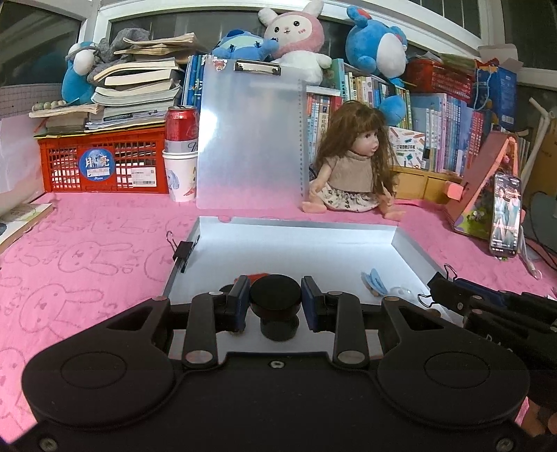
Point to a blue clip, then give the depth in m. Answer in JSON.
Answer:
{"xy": [374, 279], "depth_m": 0.281}

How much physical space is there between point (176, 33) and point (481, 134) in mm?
995

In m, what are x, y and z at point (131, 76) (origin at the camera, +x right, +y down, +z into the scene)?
(-0.294, -0.290, 0.409)

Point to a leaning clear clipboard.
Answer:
[250, 139]

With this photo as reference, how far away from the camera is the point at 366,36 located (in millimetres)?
506

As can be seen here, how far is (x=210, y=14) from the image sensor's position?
1.908ft

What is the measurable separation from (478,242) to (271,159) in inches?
18.90

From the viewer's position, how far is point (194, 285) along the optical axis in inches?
10.03

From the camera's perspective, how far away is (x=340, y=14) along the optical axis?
0.57 metres

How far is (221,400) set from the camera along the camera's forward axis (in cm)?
4.5

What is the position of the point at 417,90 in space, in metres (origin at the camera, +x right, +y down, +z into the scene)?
(0.412, -0.376, 0.612)

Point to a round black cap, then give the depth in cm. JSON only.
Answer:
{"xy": [275, 293], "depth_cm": 14.6}

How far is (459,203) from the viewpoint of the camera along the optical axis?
18.68 inches

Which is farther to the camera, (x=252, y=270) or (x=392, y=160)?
(x=392, y=160)

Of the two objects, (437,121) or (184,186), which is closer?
(184,186)

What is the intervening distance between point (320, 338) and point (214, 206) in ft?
1.07

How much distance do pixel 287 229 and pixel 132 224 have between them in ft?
0.81

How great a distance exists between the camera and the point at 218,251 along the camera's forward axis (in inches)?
12.68

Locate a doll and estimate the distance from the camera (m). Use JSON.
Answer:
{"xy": [351, 163], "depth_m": 0.504}

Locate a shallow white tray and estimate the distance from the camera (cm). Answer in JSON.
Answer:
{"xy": [296, 240], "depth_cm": 36.2}

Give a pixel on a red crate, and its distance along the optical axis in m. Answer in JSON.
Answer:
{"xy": [104, 163], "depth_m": 0.483}

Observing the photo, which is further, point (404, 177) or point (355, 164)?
point (404, 177)

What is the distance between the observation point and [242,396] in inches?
1.85
